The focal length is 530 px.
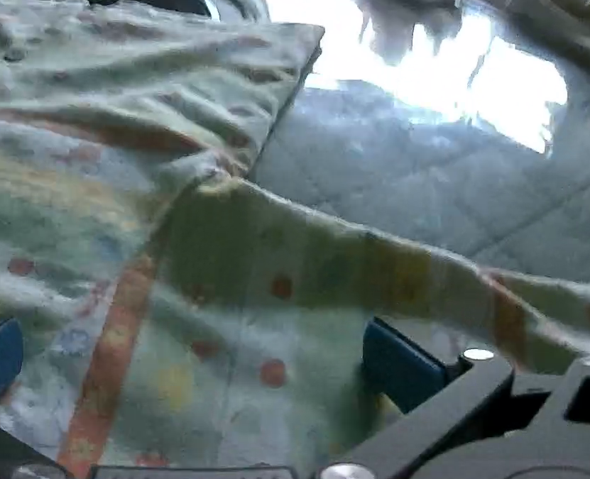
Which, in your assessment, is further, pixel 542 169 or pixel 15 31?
pixel 15 31

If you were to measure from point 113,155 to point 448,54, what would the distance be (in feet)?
0.843

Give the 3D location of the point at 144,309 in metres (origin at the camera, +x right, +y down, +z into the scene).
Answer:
(-0.046, 0.022, 0.158)

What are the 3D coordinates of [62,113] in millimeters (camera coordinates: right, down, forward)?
(-109, -60, 227)

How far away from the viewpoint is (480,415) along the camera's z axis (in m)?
0.080

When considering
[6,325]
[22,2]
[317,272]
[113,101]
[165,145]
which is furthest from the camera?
[22,2]

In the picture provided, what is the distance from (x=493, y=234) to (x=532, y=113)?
137mm

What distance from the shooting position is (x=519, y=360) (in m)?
0.168

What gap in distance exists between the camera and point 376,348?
14.2 cm

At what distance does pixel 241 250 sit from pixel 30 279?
7.2 cm

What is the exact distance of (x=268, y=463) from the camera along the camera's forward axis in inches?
5.16

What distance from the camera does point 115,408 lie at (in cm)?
13.4

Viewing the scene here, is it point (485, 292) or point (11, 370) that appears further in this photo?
point (485, 292)

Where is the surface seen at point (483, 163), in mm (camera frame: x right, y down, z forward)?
(98, -37, 257)

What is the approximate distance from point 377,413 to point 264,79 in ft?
0.609

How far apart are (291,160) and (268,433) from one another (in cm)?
13.0

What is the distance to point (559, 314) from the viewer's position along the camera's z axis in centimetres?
18.2

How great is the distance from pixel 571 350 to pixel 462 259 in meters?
0.054

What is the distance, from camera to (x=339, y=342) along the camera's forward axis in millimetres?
163

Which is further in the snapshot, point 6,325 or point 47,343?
point 47,343

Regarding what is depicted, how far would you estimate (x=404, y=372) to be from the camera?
0.118 m

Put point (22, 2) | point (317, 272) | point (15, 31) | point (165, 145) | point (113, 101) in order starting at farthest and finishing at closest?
point (22, 2) → point (15, 31) → point (113, 101) → point (165, 145) → point (317, 272)

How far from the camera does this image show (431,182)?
0.781 feet
